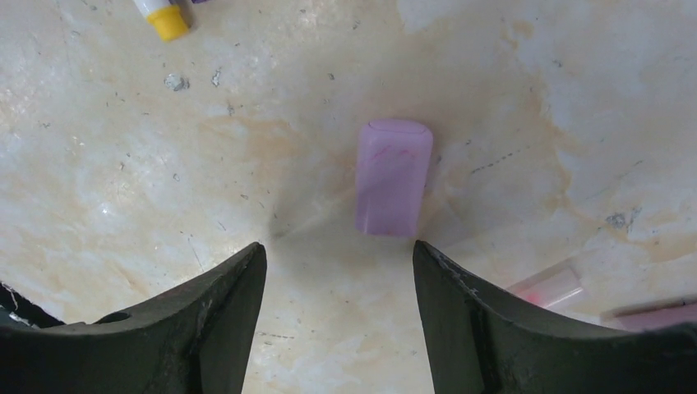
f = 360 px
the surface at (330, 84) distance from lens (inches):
5
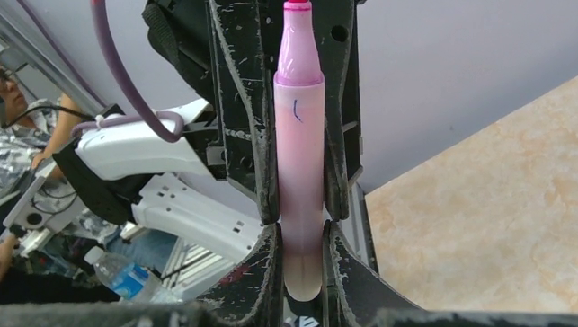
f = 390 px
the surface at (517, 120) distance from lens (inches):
24
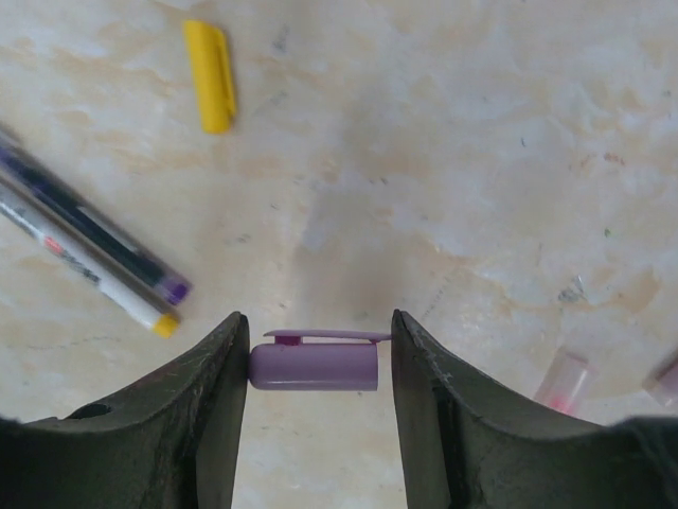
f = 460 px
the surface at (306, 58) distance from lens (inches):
7
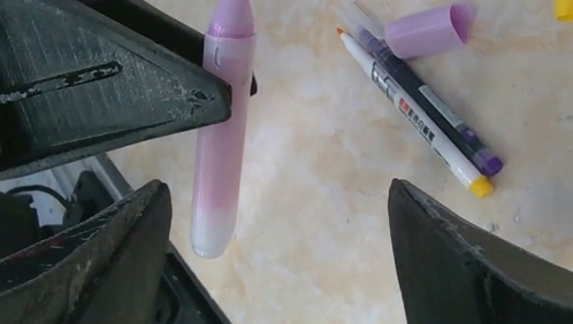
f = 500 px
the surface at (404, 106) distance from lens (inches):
11
